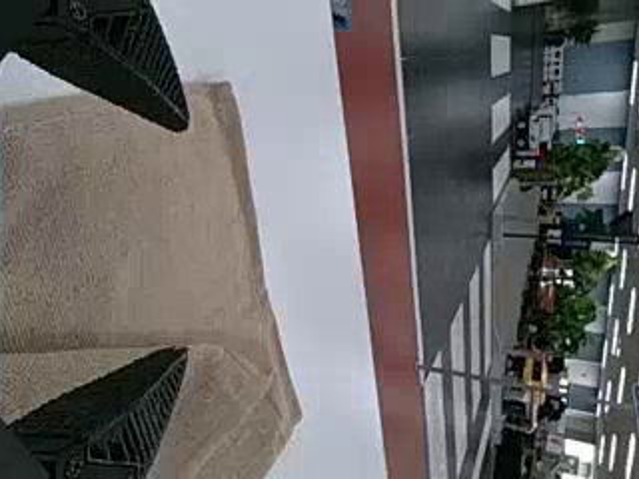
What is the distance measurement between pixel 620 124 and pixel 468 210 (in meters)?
10.992

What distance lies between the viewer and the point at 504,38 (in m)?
6.445

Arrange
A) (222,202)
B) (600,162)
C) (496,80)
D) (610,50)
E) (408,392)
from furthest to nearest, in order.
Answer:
(610,50), (600,162), (496,80), (408,392), (222,202)

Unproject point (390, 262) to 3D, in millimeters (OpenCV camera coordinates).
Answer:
(491, 158, 2943)

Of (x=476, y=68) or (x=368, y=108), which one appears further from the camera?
(x=476, y=68)

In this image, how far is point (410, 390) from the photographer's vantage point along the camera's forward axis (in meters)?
3.481

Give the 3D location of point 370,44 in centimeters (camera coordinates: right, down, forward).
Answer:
(29.6, -112.0, 245.8)

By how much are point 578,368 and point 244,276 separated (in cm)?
1517.0

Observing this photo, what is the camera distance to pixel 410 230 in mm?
3240

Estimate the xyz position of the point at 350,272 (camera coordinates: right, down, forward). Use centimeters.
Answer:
(4.1, 4.2, 55.1)

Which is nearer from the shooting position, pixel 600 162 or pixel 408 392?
pixel 408 392

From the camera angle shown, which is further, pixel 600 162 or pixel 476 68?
pixel 600 162

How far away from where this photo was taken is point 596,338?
12.534 meters

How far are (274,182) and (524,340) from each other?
1110.1cm

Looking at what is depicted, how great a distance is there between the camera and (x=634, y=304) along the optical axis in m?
8.876

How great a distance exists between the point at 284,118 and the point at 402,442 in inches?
138.79

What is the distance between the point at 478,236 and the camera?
17.939 feet

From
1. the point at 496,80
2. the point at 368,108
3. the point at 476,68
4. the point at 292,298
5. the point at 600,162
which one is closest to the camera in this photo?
the point at 292,298

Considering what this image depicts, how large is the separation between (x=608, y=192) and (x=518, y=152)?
18.999 feet

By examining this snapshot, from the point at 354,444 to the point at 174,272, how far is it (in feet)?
1.350

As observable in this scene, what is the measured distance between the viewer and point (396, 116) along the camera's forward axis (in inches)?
113.32

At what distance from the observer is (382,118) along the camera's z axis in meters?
2.659

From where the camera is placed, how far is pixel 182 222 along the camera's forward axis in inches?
12.67
